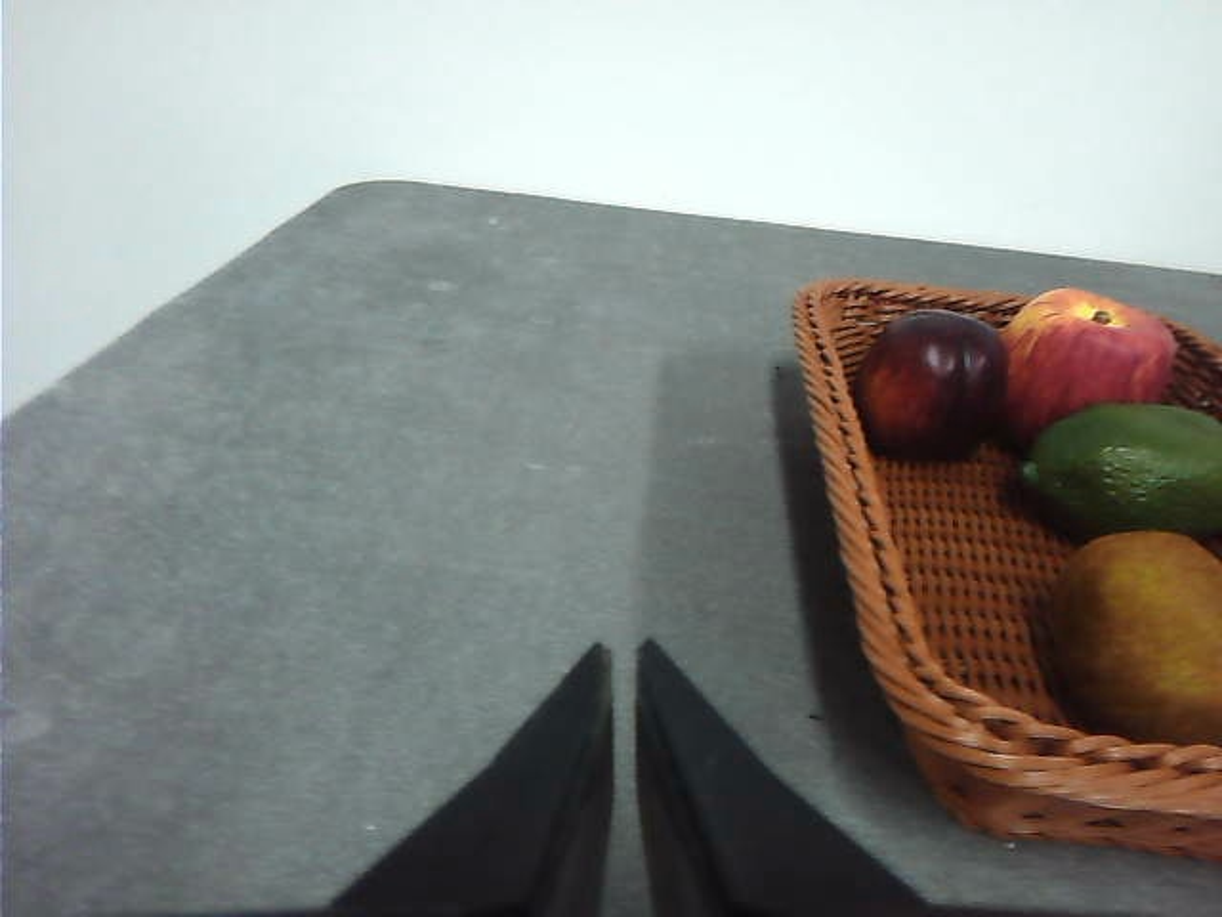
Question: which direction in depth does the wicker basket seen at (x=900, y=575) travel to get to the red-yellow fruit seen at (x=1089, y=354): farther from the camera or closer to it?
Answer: farther

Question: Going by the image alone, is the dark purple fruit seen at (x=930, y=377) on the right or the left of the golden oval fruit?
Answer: left

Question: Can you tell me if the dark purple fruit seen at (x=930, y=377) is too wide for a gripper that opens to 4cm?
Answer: yes

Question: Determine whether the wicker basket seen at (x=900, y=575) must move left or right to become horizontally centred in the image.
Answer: left

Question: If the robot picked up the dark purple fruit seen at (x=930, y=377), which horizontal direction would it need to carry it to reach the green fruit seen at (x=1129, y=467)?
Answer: right

